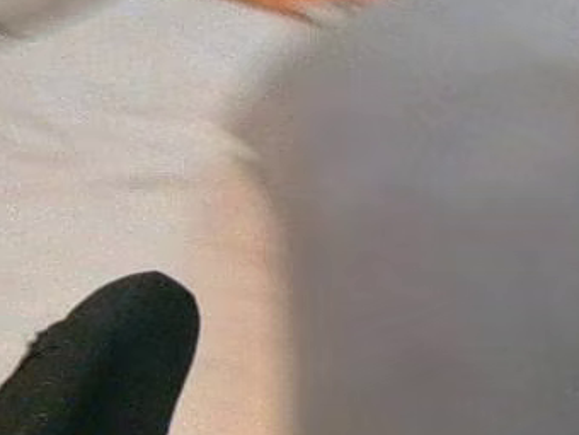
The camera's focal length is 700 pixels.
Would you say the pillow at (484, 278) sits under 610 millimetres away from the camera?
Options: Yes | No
Yes
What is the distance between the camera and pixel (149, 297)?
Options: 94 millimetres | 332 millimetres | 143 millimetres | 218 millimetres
94 millimetres
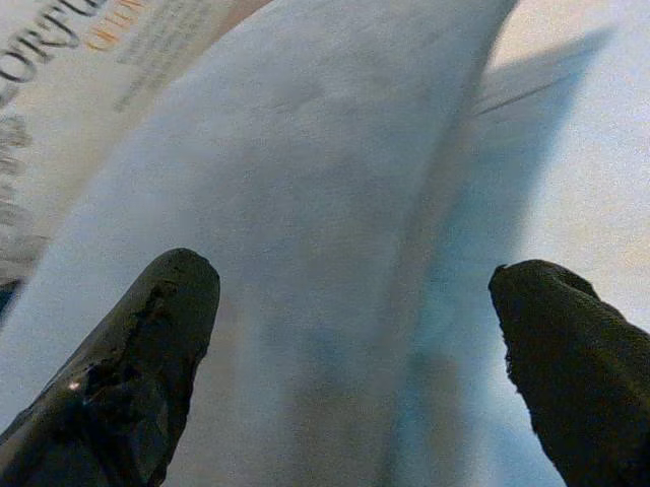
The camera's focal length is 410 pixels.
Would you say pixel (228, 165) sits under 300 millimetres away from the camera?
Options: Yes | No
Yes
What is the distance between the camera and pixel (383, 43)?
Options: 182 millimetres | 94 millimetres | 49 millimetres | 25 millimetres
182 millimetres
